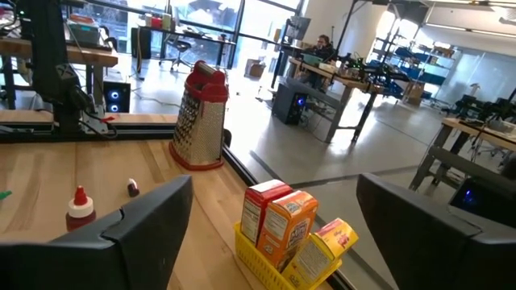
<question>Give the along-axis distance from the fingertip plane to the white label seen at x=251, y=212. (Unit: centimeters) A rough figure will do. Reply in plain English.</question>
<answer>The remaining forward travel before the fingers are even with the white label seen at x=251, y=212 is 25 cm.</answer>
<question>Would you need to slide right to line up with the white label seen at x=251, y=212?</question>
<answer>nope</answer>
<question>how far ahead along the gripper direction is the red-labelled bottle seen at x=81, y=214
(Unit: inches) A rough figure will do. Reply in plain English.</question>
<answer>To be level with the red-labelled bottle seen at x=81, y=214, the gripper must still advance 7 in.</answer>
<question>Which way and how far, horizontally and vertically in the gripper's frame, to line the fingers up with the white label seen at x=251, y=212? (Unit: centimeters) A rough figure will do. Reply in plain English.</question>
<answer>To center the white label seen at x=251, y=212 on the tool axis, the gripper moves 2 cm left and 19 cm down.</answer>
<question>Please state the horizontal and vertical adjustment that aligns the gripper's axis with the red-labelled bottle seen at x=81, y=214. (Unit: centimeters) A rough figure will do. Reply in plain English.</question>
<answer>The in-plane displacement from the gripper axis to the red-labelled bottle seen at x=81, y=214 amounts to 24 cm left and 15 cm down.</answer>
